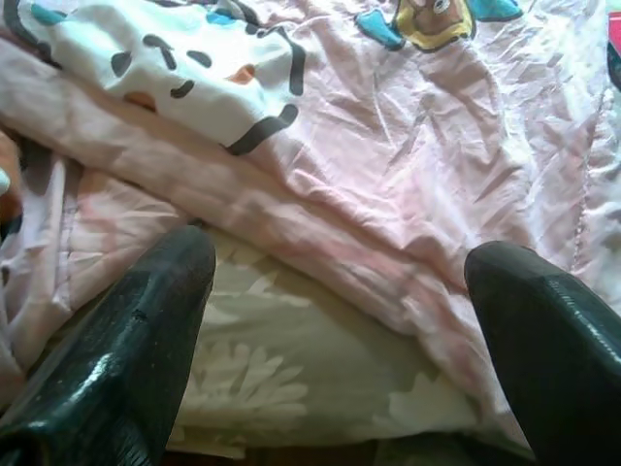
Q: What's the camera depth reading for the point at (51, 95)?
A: 10.0 inches
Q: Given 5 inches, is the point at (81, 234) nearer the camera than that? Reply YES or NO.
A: NO
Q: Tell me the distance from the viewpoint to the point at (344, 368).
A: 9.5 inches
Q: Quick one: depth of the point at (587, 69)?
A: 10.3 inches
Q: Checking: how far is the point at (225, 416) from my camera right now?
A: 10.2 inches
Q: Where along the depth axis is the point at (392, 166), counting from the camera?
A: 10.3 inches
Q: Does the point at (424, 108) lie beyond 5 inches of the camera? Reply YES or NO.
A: YES
